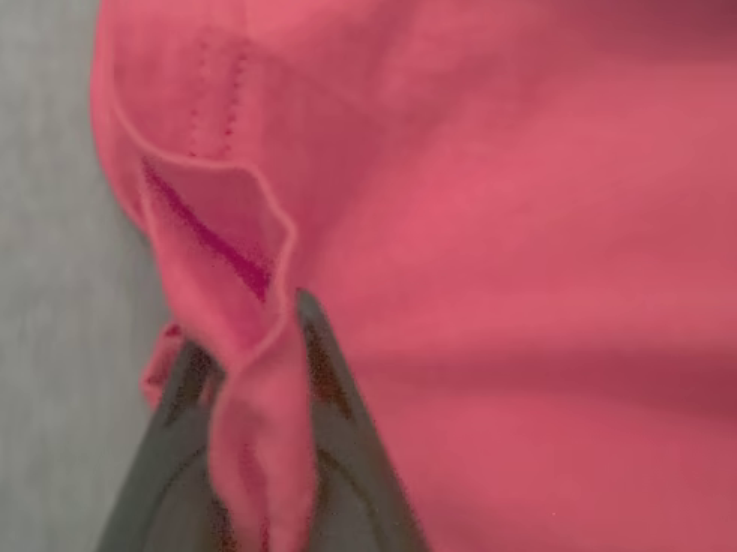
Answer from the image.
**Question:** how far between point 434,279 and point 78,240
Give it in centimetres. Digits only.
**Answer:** 5.2

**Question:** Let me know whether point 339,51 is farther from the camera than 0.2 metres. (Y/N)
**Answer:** N

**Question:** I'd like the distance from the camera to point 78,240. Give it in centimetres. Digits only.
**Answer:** 10.2

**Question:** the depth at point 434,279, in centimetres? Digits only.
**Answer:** 10.8

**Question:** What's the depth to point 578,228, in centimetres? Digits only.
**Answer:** 11.6

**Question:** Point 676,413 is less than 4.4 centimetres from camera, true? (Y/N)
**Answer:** N

